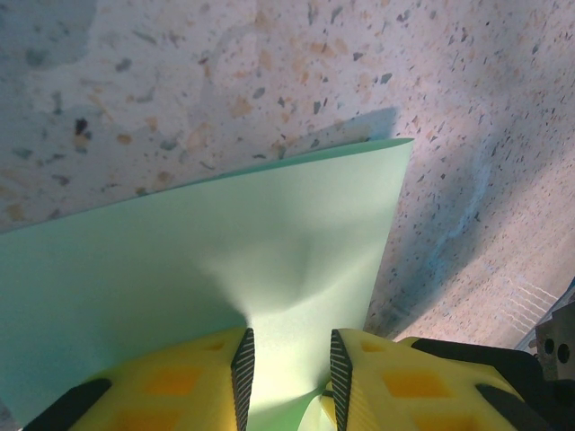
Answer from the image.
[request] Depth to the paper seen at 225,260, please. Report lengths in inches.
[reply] 3.0
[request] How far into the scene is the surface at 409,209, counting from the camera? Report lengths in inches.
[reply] 4.6
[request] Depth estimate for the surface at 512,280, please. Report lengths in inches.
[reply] 10.2
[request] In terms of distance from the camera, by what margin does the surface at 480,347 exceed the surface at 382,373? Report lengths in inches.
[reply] 2.0
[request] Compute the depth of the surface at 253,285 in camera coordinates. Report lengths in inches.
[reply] 3.3
